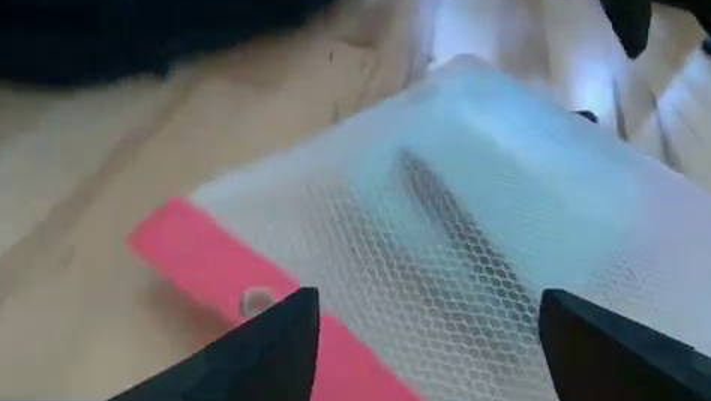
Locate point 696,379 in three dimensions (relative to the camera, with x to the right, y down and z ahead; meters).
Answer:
(0.047, 0.024, 0.063)

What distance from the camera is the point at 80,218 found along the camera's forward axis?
8.78 inches

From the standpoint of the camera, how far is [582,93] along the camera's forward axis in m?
0.377

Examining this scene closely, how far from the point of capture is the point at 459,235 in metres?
0.223

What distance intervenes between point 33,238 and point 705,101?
0.490 metres

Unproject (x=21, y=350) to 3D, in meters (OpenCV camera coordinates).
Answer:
(-0.121, 0.054, 0.176)

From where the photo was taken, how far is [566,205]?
248 millimetres

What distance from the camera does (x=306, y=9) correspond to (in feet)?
1.133

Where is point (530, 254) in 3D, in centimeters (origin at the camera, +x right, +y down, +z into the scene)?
(8.2, 2.5, 22.3)

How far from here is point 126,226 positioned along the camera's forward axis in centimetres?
22.5

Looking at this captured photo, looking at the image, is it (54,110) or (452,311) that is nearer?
(452,311)

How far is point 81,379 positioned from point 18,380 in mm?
20

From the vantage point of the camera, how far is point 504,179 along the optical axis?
251mm

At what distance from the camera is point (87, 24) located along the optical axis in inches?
10.11

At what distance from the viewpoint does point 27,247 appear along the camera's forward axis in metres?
0.208

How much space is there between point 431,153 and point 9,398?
202mm

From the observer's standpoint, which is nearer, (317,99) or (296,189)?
(296,189)

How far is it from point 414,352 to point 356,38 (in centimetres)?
26.8

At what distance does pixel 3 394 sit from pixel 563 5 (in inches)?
21.56

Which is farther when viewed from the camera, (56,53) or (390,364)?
(56,53)
